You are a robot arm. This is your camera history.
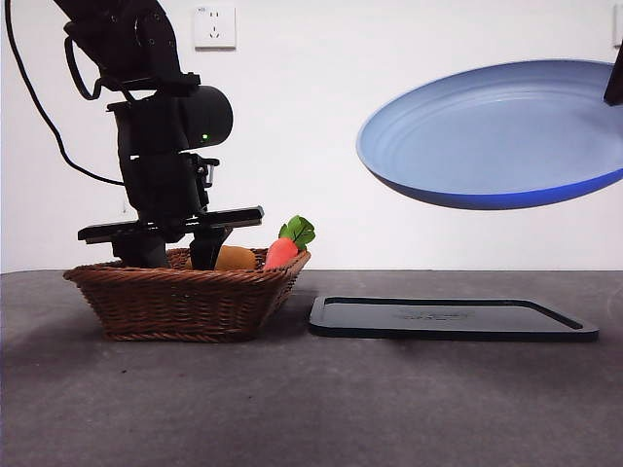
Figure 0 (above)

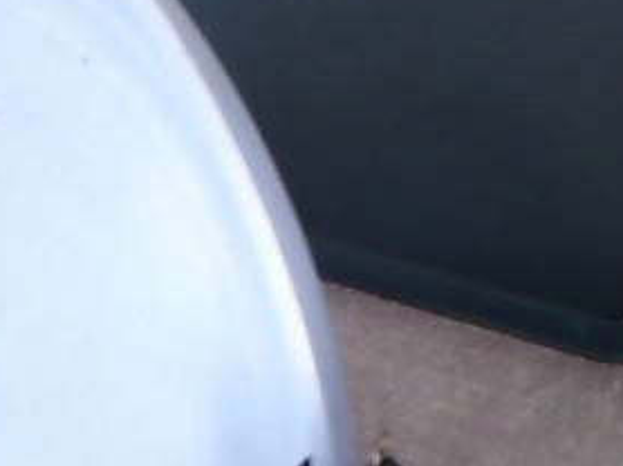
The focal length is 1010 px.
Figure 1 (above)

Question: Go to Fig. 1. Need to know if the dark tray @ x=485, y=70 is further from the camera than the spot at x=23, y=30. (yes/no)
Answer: Yes.

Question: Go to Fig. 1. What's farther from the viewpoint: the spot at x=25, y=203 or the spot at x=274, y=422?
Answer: The spot at x=25, y=203.

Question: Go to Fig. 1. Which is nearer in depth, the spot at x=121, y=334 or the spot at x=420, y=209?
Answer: The spot at x=121, y=334.

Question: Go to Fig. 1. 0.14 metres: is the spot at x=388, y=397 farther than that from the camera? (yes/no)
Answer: Yes.

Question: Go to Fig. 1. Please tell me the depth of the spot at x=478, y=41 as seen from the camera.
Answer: 0.362 metres.

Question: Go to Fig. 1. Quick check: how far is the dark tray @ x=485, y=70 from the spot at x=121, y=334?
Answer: 0.228 metres.

